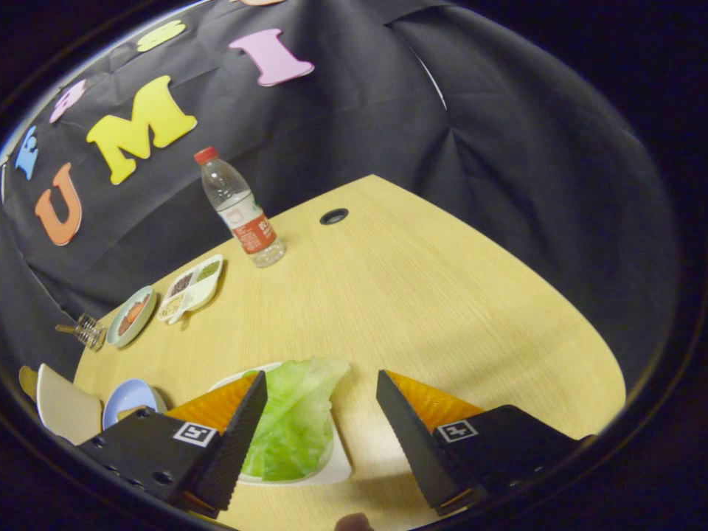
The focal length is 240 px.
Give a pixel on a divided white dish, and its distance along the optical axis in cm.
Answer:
(192, 288), 36.8 cm

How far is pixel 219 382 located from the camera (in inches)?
7.37

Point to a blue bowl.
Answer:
(128, 399)

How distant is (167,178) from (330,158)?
51.0cm

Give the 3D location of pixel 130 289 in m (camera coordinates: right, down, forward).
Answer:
(-0.833, 0.101, 0.588)

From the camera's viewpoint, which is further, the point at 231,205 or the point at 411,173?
the point at 411,173

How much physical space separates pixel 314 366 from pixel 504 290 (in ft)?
0.588

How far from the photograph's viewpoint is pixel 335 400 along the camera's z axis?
6.08 inches

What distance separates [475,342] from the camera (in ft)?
0.514

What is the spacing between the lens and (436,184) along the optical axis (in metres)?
0.790

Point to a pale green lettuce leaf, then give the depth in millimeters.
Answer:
(295, 420), 132 millimeters

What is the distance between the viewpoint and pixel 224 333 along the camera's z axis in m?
0.256

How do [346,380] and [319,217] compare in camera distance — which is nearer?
[346,380]

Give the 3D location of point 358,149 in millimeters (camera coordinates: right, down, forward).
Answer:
(24, -413, 655)

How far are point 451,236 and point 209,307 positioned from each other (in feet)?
1.184

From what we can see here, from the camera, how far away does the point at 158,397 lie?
156mm

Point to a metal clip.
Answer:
(82, 330)

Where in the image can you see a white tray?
(338,466)

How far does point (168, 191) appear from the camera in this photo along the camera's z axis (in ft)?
1.692

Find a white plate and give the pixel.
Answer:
[66,410]

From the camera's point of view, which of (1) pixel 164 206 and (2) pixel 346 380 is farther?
(1) pixel 164 206

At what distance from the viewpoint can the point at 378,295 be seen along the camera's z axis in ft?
0.755

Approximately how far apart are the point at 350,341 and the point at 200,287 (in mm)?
312
